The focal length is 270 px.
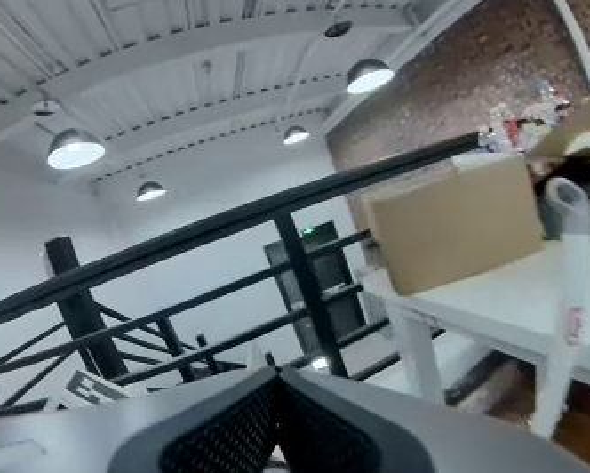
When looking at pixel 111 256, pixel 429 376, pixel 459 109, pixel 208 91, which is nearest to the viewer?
pixel 429 376

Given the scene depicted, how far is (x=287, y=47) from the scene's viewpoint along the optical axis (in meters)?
3.25

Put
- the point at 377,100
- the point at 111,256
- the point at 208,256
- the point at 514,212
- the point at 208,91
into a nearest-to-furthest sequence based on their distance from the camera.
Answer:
1. the point at 514,212
2. the point at 111,256
3. the point at 208,91
4. the point at 377,100
5. the point at 208,256

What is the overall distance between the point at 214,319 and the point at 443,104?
227.71 inches

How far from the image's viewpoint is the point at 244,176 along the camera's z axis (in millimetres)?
6095

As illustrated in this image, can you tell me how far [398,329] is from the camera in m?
0.48

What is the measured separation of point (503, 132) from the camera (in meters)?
0.87

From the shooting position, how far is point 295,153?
253.76 inches

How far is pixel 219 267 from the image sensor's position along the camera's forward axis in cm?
581.0

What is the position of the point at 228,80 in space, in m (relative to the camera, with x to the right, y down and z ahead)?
(-0.984, -2.340, 3.632)

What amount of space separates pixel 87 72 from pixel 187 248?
8.681ft

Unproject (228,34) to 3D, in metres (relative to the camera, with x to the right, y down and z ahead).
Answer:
(-0.668, -2.083, 2.337)

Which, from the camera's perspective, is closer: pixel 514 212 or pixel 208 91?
pixel 514 212

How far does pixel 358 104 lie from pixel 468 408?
17.373 feet

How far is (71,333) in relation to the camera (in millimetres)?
1415

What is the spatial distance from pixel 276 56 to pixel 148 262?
3736 millimetres

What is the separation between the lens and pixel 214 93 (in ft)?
12.51

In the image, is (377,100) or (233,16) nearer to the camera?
(233,16)

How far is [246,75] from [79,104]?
2346 millimetres

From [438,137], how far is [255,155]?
158.40 inches

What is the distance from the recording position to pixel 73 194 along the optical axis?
406.9 cm

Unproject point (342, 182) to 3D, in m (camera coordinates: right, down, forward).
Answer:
(0.167, -0.191, 0.932)

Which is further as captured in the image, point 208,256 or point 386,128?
point 208,256
